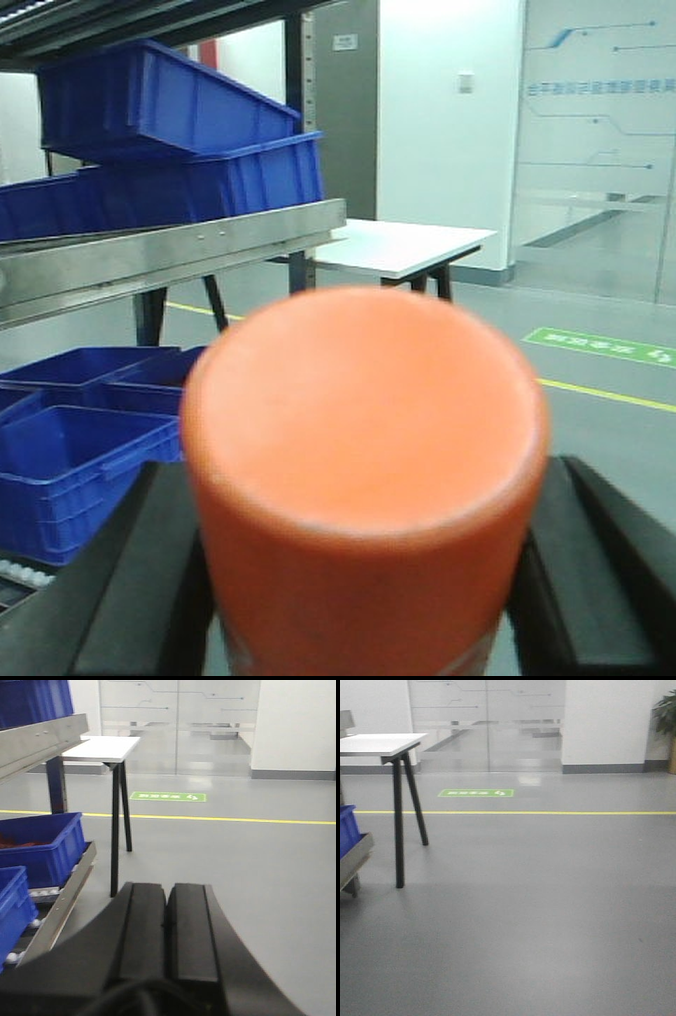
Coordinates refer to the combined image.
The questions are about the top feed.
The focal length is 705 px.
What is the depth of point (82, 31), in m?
1.38
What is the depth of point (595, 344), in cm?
372.0
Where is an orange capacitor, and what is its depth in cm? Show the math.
Position in the image: (365, 466)
Edge pixels: (192, 480), (541, 480)
Span in the image = 541 − 192 = 349 px
Real span ≈ 3.8 cm
Distance from the camera = focal length × real span / span in the image = 705 × 3.8 / 349 = 7.7 cm
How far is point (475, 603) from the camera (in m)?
0.08
